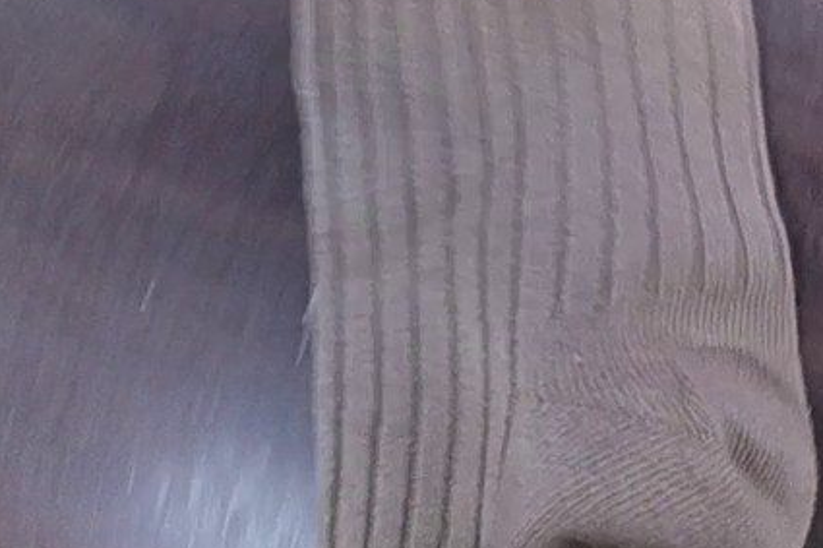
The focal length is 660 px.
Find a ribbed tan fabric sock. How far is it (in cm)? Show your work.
Pixel: (529, 268)
Opposite edges: (314, 278), (788, 271)
Apparent span = √((788 - 314)² + (278 - 271)²) = 474 px
Physical span ≈ 8.0 cm
Distance from the camera = focal length × physical span / apparent span = 660 × 8.0 / 474 = 11.1 cm
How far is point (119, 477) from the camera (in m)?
0.111
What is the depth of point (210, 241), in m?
0.114
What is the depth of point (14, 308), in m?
0.118
